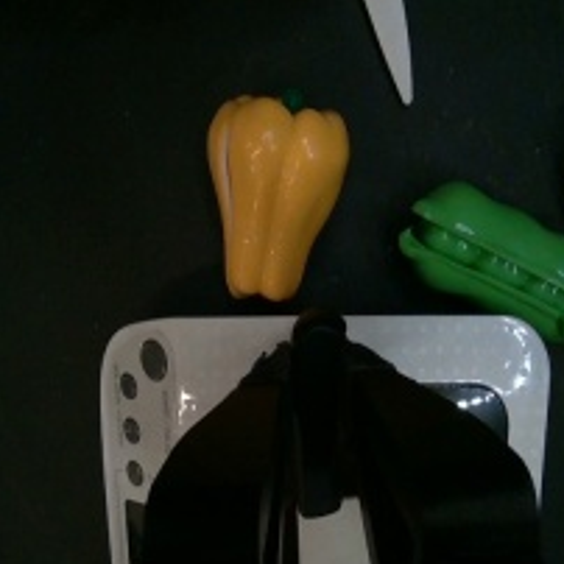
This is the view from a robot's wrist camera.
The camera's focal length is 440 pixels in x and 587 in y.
Between the green pea pod at pixel 506,255 and pixel 129,104, which is further from where the shot was taken? Tell me briefly.
Pixel 129,104.
Calculate the distance from pixel 283,46 to the white knife blade at pixel 381,15. I need it in cm. Round it. Answer in a sentence.
The distance is about 4 cm.
How far back from the lens is the white knife blade at pixel 381,15? I need it in cm. Round it. Tell me briefly.
Estimated at 17 cm.
